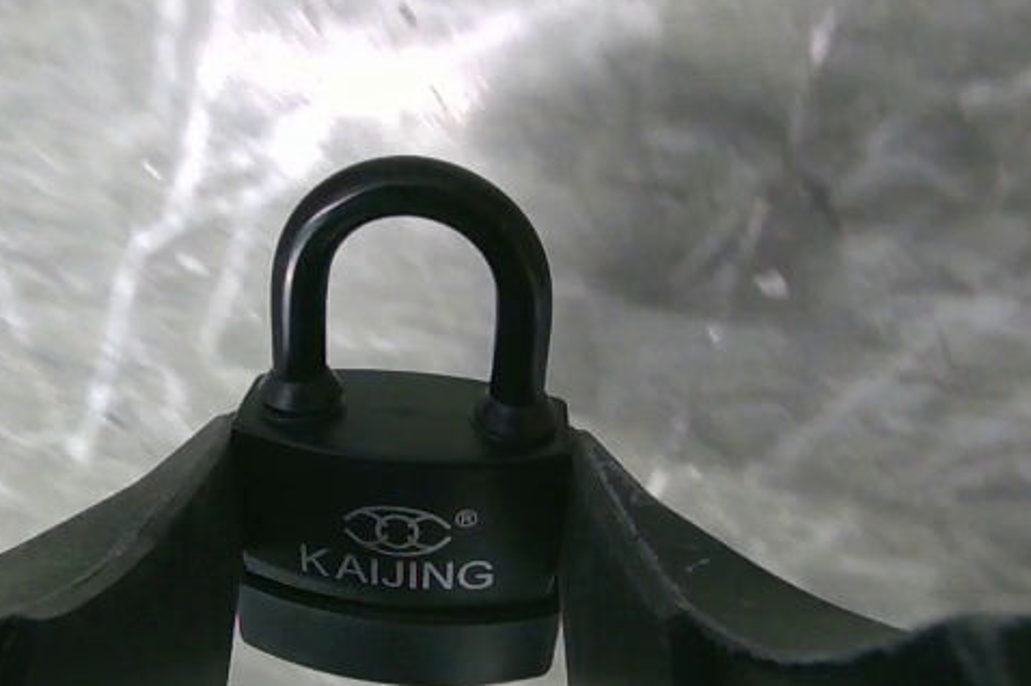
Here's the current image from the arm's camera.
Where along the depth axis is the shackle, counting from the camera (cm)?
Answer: about 11 centimeters
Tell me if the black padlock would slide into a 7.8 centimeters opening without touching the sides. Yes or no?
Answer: yes
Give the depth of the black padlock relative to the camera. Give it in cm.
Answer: about 12 centimeters
